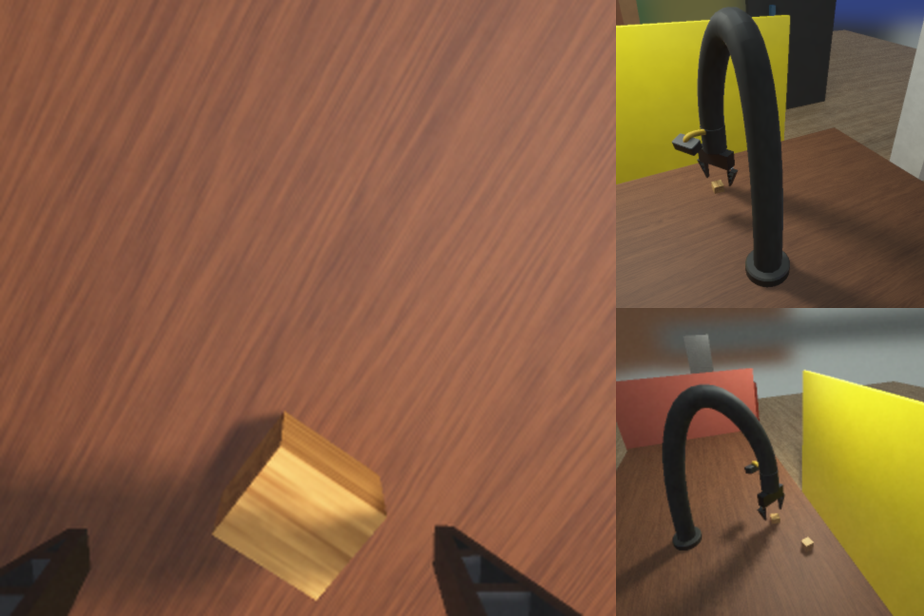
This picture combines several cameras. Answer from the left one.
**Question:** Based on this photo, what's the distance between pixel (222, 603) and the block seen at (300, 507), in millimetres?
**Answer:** Around 49 mm

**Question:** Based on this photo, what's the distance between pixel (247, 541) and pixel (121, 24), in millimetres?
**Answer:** Around 114 mm

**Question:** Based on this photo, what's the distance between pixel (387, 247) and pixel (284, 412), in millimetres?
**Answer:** Around 46 mm

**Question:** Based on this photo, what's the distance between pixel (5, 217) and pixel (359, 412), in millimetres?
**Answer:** Around 92 mm

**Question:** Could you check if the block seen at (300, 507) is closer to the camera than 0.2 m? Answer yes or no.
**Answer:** Yes

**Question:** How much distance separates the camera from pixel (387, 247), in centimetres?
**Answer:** Around 16.9 cm

